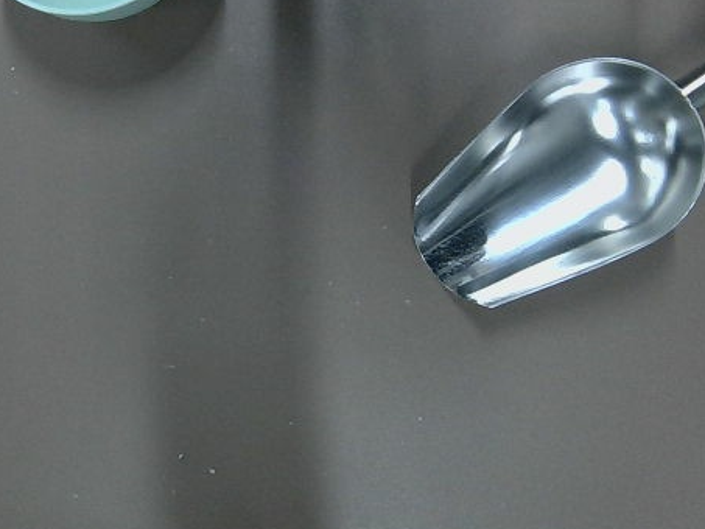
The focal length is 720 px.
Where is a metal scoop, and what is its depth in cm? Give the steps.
Position in the image: (564, 184)
Edge pixels: (573, 63), (650, 245)
Apparent size = √((650 − 573)² + (245 − 63)²) = 198 px
Physical size ≈ 9.9 cm
Depth = focal length × physical size ÷ apparent size = 720 × 9.9 ÷ 198 = 36.0 cm
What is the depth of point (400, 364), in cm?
39.5
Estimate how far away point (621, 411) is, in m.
0.382
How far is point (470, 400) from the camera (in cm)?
39.0
